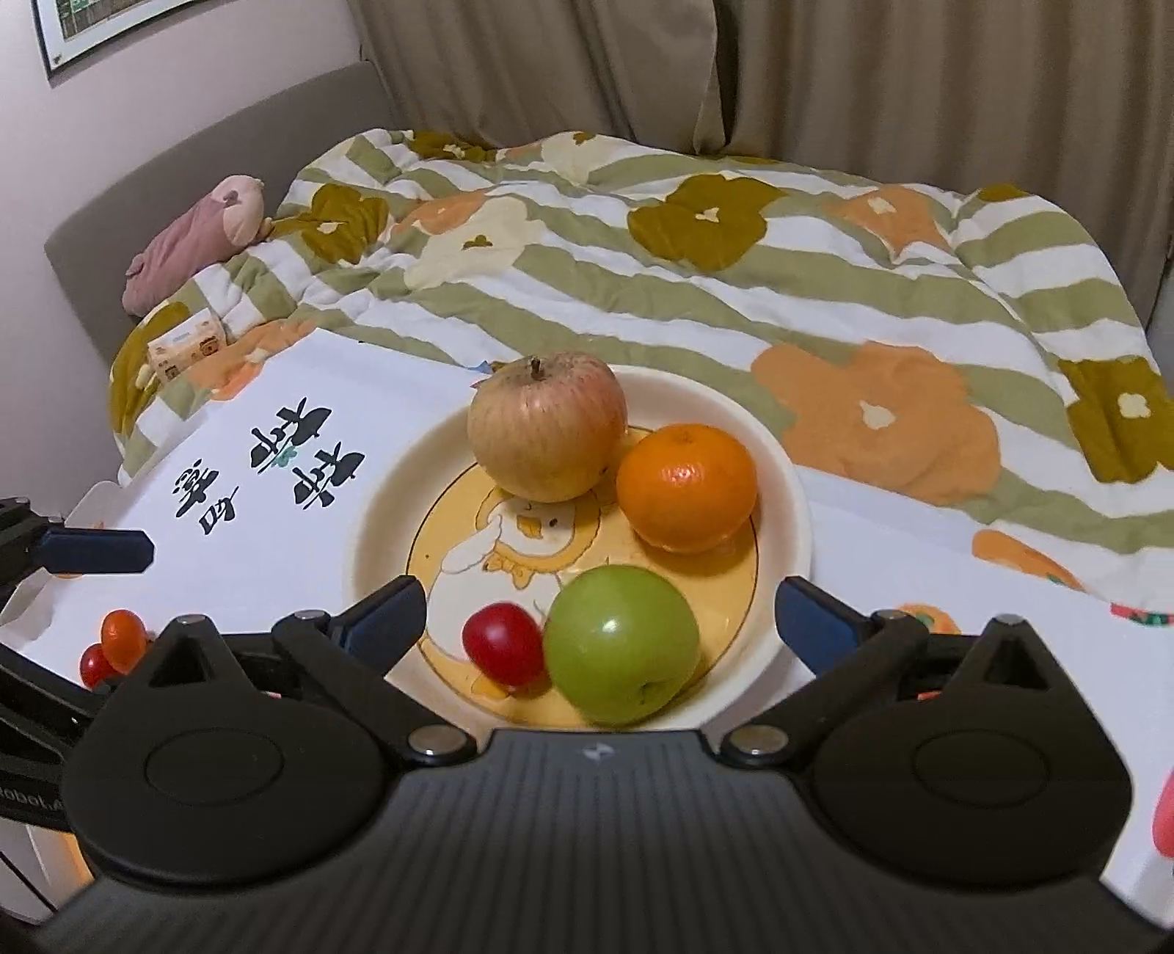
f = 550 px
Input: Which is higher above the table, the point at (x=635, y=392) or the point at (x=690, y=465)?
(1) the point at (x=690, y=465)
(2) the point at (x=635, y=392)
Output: 1
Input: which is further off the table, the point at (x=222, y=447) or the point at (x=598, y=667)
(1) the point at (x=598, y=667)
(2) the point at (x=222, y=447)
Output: 1
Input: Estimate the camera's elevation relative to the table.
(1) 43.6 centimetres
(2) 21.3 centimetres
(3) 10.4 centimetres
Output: 2
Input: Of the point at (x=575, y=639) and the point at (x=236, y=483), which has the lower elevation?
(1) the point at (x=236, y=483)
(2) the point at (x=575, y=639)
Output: 1
